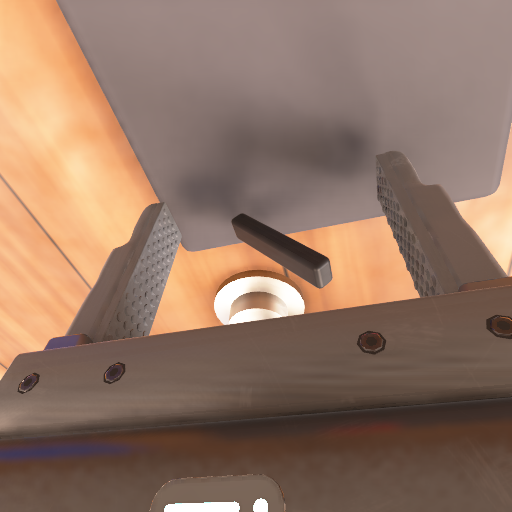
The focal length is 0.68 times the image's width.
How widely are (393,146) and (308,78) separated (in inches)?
1.83

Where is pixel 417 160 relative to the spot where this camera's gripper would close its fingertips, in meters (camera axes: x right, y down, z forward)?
(0.064, -0.017, 0.001)

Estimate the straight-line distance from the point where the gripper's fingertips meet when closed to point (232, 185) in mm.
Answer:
22

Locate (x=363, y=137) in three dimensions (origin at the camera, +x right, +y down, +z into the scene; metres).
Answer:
(0.045, -0.050, 0.148)

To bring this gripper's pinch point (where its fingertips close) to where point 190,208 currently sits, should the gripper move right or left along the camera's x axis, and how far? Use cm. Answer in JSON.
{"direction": "left", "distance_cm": 3.8}

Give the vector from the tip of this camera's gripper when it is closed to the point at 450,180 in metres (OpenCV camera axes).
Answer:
(0.082, -0.009, 0.006)

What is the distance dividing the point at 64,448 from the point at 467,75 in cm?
16.6

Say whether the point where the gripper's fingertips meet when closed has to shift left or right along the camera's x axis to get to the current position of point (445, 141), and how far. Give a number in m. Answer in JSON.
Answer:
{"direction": "right", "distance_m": 0.073}

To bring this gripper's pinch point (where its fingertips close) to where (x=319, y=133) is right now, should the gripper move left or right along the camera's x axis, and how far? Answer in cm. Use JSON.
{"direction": "right", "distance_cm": 2.1}

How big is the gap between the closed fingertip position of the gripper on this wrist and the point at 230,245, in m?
0.062

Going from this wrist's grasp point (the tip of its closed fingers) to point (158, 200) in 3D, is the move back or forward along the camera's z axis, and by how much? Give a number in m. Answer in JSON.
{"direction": "forward", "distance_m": 0.037}

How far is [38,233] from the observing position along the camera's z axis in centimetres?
20.8

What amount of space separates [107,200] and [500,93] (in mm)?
185

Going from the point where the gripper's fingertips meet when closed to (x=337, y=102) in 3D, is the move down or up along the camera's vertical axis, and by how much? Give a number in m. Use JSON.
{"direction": "up", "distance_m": 0.036}

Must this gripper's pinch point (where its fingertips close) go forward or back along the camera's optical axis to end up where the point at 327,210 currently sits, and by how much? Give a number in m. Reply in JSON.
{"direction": "forward", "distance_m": 0.019}

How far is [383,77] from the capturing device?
133 millimetres

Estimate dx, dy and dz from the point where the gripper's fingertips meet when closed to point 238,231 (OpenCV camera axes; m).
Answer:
(-0.014, 0.013, 0.010)

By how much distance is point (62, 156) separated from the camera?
175 millimetres

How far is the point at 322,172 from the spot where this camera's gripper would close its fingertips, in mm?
28

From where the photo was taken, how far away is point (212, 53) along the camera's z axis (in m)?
0.130
